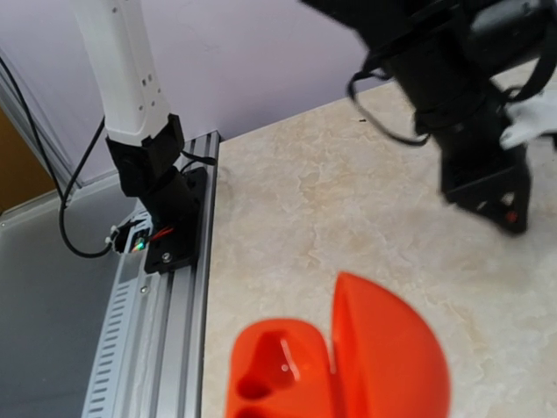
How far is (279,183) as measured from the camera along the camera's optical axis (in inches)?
22.81

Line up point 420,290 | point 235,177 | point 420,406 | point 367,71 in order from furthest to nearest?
1. point 235,177
2. point 420,290
3. point 367,71
4. point 420,406

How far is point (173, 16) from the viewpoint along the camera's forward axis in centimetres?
64.6

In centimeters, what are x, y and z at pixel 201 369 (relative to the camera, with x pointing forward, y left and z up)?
(40.0, 7.2, -14.9)

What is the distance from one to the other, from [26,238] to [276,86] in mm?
513

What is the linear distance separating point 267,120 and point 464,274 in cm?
48.3

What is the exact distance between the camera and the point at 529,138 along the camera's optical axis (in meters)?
0.306

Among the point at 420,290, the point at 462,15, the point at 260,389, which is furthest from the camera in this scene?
the point at 420,290

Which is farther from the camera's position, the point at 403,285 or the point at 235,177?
the point at 235,177

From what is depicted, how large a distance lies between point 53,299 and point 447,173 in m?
0.512

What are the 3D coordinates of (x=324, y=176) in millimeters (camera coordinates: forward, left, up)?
(553, -58, 40)

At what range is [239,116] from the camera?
0.761 m

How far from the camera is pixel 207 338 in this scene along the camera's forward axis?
423 millimetres

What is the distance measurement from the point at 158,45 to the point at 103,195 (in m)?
0.269

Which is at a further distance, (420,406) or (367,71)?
(367,71)

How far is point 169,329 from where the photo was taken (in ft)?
1.468

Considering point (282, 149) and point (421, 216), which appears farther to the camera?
point (282, 149)

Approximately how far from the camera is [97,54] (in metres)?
0.403

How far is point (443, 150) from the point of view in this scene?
33.6 centimetres

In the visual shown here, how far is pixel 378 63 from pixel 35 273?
22.92 inches

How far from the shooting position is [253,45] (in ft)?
2.239

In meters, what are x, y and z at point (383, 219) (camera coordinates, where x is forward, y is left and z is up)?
(0.461, -0.110, -0.011)
